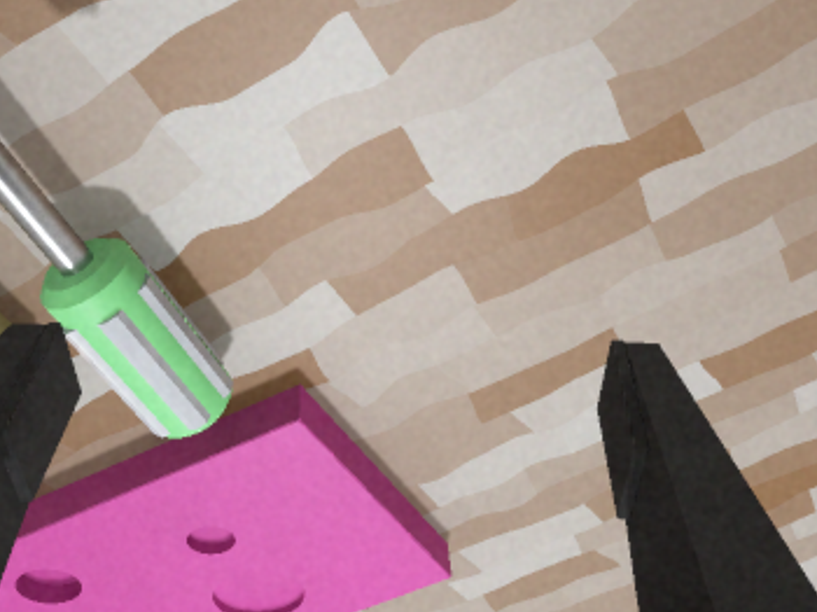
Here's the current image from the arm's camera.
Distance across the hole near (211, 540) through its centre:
15 mm
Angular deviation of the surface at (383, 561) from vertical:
90°
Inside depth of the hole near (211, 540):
4 mm
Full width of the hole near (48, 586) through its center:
20 mm
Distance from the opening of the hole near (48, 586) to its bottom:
7 mm
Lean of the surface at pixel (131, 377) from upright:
82°
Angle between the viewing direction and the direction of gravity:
43°
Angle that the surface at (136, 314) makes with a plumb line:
37°
